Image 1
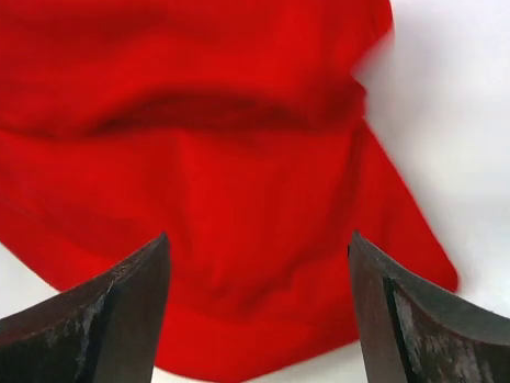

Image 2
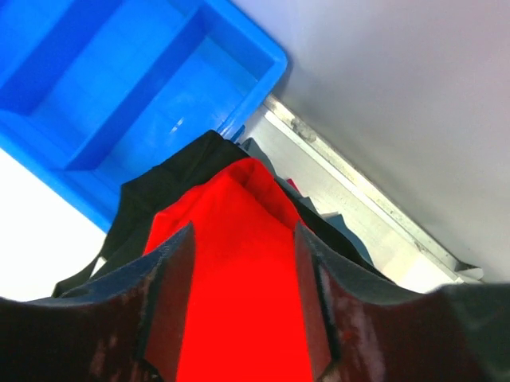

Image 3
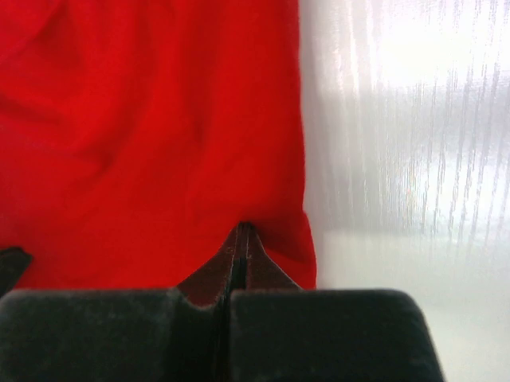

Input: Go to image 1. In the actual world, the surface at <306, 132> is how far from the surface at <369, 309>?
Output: About 18.2 centimeters
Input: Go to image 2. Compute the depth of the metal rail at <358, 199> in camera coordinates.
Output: About 35.0 centimeters
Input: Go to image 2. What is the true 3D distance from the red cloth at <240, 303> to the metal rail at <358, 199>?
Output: About 18.9 centimeters
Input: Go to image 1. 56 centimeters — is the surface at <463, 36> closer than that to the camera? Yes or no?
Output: Yes
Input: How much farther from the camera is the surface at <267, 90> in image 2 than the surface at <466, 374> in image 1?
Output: 19.5 centimeters
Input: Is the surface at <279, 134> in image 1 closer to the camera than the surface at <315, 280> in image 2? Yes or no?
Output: No
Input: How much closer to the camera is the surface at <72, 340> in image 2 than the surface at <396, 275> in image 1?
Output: 5.1 centimeters
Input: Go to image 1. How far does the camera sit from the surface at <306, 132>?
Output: About 28.4 centimeters
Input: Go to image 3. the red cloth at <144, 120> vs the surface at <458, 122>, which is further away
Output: The red cloth at <144, 120>
